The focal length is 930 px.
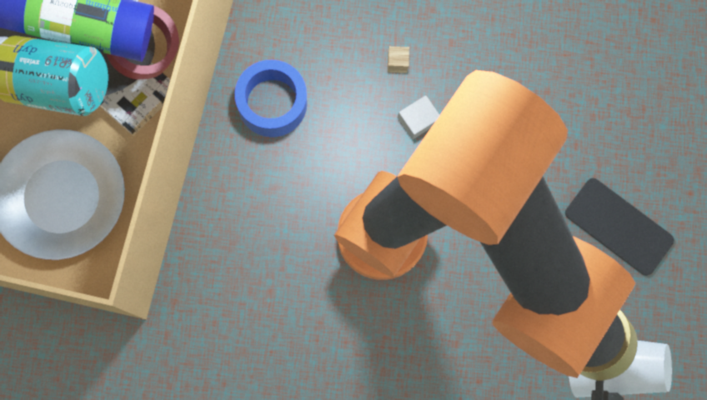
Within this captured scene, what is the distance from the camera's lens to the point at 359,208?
49.02 inches

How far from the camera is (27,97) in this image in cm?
117.1

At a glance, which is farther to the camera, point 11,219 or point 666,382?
point 11,219

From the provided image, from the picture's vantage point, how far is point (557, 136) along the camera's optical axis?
75.7 cm

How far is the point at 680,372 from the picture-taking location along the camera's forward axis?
4.414 feet

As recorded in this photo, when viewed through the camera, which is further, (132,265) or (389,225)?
(132,265)

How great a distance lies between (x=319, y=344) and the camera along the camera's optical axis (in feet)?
4.386

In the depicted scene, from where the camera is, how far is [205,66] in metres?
1.346

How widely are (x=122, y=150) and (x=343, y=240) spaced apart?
378 millimetres

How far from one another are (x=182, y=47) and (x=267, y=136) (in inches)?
9.65

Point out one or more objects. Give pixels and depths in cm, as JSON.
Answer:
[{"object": "phone", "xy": [619, 227], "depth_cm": 137.8}, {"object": "jar", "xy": [52, 75], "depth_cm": 114.6}, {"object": "plate", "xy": [59, 194], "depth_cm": 136.2}]

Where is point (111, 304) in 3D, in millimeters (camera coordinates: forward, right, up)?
(1121, -294, -127)

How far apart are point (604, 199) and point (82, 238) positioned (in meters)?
0.773

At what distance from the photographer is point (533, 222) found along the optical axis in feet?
2.597

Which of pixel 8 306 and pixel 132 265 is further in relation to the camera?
pixel 8 306

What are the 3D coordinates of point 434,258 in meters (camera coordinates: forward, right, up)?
(1.368, 0.120, -0.087)

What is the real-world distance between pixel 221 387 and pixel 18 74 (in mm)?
509

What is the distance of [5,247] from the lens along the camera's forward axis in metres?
1.348
